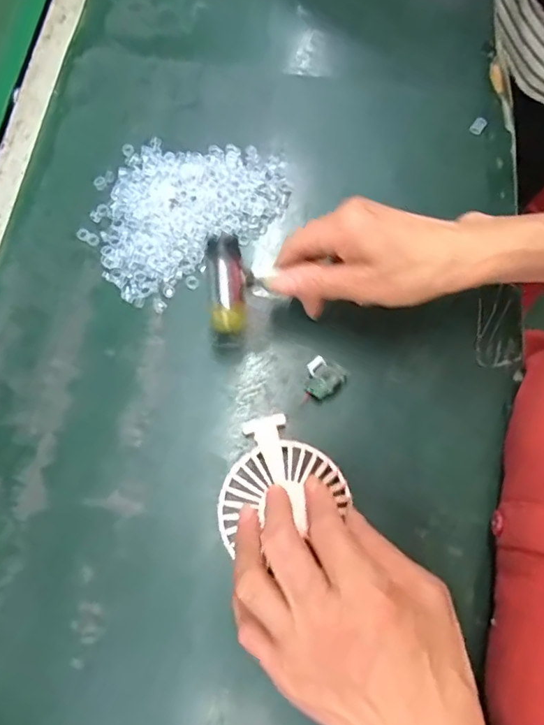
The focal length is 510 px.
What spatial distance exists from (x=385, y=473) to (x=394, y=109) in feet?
1.031

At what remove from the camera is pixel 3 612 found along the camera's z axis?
334mm

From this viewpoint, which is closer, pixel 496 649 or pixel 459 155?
pixel 496 649

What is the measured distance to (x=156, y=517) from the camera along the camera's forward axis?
35.1 cm

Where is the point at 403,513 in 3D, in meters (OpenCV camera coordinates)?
(0.090, 0.100, 0.353)

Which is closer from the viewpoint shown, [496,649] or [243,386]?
[496,649]

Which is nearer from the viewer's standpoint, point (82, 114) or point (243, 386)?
point (243, 386)

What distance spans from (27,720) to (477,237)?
396mm

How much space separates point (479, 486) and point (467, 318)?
0.120 metres

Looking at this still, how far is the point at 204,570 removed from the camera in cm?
34.8

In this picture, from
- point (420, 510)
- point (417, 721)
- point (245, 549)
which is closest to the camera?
point (417, 721)

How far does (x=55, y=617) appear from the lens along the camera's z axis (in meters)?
0.333

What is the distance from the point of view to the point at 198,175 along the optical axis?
0.404 metres

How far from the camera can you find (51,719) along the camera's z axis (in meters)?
0.320

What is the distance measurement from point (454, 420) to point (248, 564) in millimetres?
184

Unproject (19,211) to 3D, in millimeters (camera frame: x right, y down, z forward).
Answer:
(-204, -124, 403)

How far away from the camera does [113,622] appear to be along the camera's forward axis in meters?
0.334

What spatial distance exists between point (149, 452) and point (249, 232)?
0.608 ft

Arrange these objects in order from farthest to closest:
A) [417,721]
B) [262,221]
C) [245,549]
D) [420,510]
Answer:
[262,221], [420,510], [245,549], [417,721]

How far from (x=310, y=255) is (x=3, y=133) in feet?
1.009

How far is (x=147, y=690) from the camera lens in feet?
1.061

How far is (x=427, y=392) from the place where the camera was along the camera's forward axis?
37.4 centimetres

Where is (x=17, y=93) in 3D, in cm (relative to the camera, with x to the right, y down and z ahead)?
(-23.1, -24.6, 44.4)
